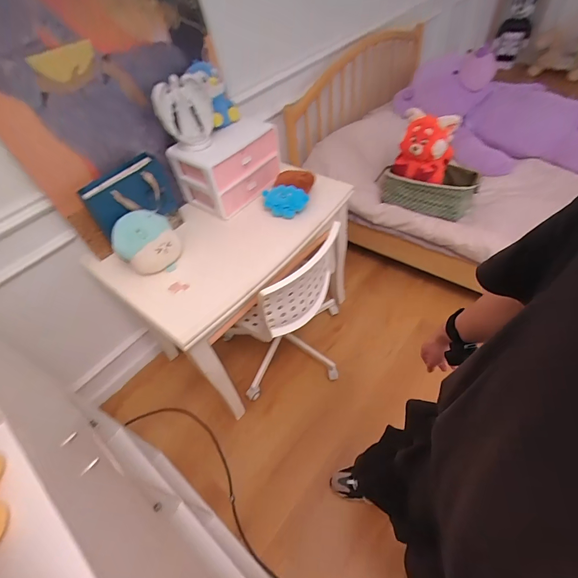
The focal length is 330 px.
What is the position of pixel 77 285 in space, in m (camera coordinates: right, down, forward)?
(-0.835, -0.014, 1.315)

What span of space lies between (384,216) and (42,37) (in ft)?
4.818

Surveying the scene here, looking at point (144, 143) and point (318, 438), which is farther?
point (318, 438)

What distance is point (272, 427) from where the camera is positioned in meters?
1.506

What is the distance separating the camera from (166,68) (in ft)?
4.049

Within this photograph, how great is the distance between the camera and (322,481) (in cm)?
141.0

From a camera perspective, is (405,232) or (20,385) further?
(405,232)

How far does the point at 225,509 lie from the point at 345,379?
29.04 inches

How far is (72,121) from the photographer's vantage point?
40.43 inches

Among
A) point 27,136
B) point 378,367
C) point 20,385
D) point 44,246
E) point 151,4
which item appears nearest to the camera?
point 20,385

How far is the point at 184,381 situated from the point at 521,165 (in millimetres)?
2059

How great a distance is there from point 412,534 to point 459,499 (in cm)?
20.1

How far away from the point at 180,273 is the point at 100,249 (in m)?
0.365

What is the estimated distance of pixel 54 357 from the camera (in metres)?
1.419

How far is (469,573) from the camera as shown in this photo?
0.331 m

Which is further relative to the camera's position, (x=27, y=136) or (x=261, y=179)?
(x=261, y=179)

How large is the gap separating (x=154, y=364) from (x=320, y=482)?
926 mm

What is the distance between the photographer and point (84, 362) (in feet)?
4.881

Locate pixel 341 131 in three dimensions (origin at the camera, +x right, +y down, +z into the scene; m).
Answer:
(0.297, -0.890, 1.883)

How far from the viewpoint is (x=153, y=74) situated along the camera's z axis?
4.080 ft

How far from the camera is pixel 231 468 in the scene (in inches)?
55.83

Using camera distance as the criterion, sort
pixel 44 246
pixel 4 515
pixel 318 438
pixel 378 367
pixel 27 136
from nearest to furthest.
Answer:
pixel 4 515, pixel 27 136, pixel 44 246, pixel 318 438, pixel 378 367

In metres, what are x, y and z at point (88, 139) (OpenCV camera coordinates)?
(-0.651, -0.485, 1.080)
